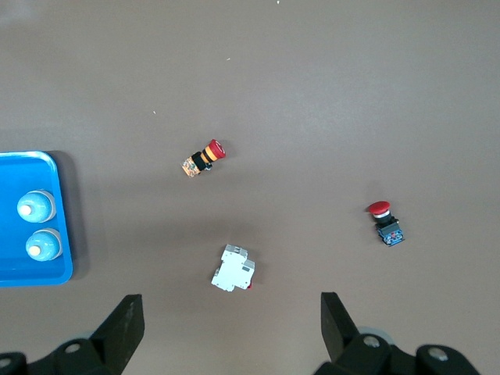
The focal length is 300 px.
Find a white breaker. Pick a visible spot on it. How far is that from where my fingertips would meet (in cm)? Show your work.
Where the fingertips would meet: at (231, 298), depth ≈ 16.4 cm
White breaker: at (235, 273), depth ≈ 56.7 cm
Ahead = object depth - fingertip depth = 56.7 - 16.4 = 40.3 cm
Right of the fingertips ≈ -2.0 cm
Down from the fingertips ≈ 9.8 cm
Distance = sqrt(ahead^2 + right^2 + down^2) = sqrt(40.3^2 + (-2.0)^2 + 9.8^2) = 41.5 cm
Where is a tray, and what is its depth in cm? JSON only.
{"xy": [26, 171], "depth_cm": 58.8}
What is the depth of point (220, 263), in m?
0.602
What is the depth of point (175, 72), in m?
0.549
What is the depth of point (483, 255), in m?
0.573
